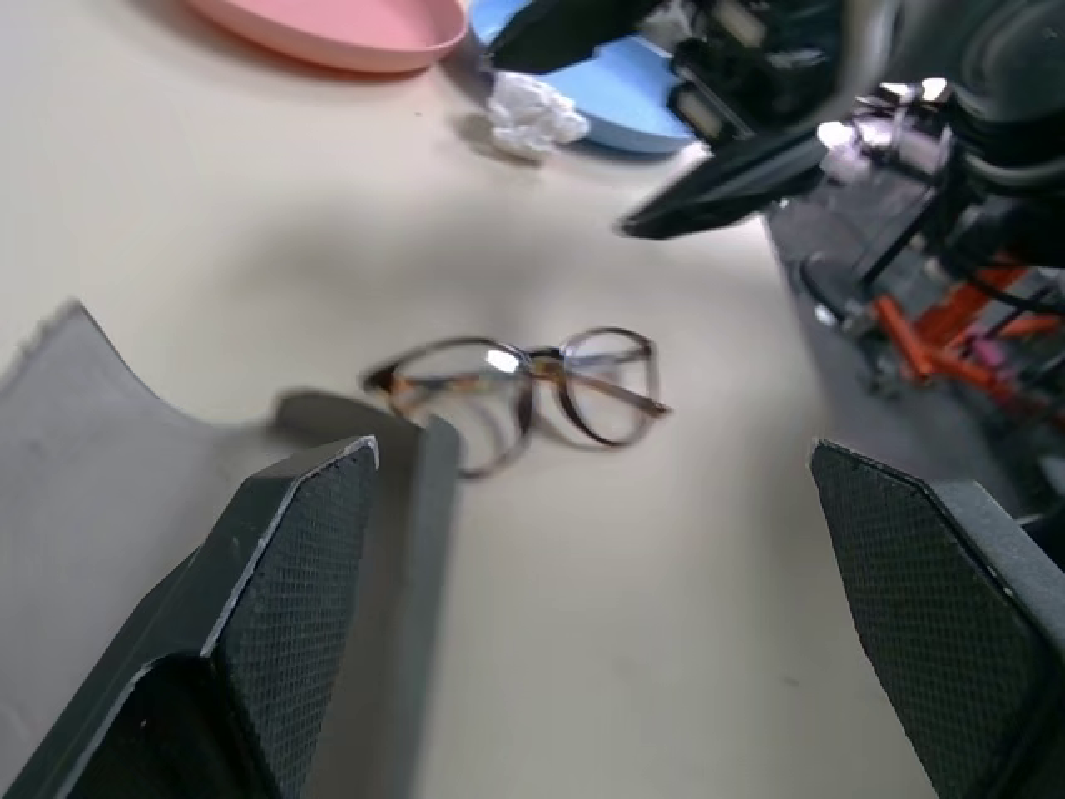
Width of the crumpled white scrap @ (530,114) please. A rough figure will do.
The span of the crumpled white scrap @ (530,114) from edge to edge is 6 cm.

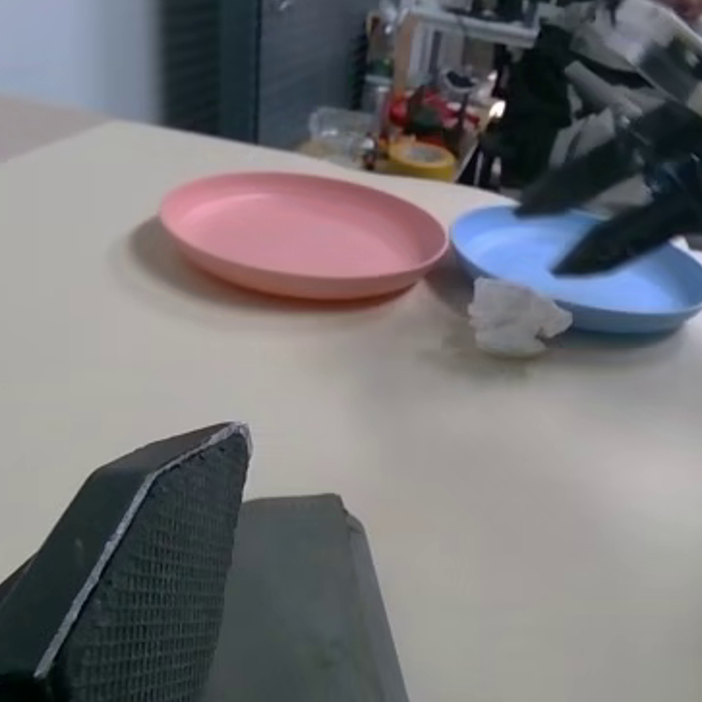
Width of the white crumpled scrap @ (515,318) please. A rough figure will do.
The span of the white crumpled scrap @ (515,318) from edge to edge is 6 cm.

